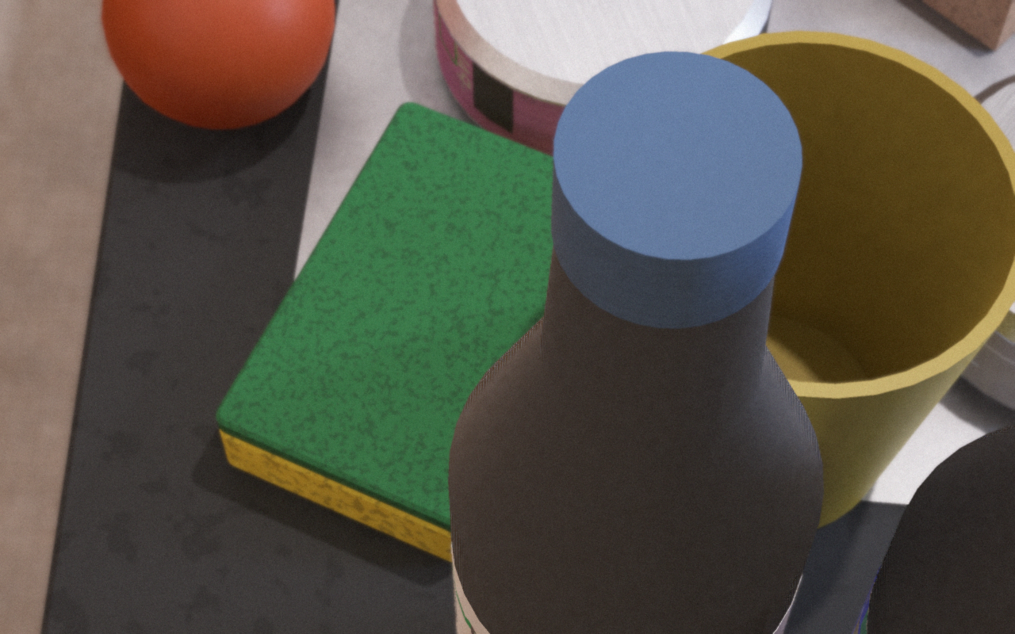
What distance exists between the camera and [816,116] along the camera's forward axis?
0.441 meters

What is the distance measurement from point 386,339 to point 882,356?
0.374 feet

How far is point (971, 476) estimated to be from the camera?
31.1cm

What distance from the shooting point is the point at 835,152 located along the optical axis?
1.471ft

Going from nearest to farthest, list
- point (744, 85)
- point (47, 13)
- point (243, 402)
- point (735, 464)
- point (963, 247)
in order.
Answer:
point (744, 85) < point (735, 464) < point (963, 247) < point (243, 402) < point (47, 13)

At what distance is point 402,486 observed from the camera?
1.491ft

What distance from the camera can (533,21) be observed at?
502 millimetres

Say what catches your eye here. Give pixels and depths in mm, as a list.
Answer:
- sponge [397,326]: 474 mm

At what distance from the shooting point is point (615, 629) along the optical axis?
0.315 metres

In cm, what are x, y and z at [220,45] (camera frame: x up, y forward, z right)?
(6.3, 48.5, -6.7)

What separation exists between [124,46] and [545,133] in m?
0.103

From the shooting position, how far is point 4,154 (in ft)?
4.139

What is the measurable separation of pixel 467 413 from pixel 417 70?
22.1 centimetres

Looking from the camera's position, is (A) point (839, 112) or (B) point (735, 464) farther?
(A) point (839, 112)

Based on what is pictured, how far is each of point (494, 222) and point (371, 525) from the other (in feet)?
0.249

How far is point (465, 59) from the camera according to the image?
1.659 feet

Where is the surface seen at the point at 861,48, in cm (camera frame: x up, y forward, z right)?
(5.4, 42.3, 7.2)

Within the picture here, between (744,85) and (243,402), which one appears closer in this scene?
(744,85)
